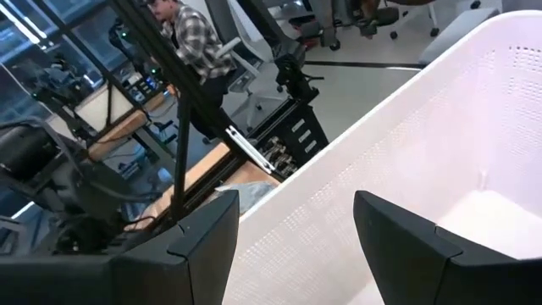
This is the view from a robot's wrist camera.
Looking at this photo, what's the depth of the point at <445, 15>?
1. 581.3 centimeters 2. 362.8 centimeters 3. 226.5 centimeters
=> 3. 226.5 centimeters
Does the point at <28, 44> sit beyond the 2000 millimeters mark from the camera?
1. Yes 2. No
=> 1. Yes
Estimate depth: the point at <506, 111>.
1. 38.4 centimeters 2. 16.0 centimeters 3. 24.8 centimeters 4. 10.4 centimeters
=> 3. 24.8 centimeters
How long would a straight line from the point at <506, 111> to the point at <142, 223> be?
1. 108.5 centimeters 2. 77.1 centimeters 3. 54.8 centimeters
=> 2. 77.1 centimeters
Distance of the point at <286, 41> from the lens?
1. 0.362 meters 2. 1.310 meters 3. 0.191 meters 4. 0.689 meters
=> 4. 0.689 meters
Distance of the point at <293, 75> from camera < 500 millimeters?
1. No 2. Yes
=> 1. No
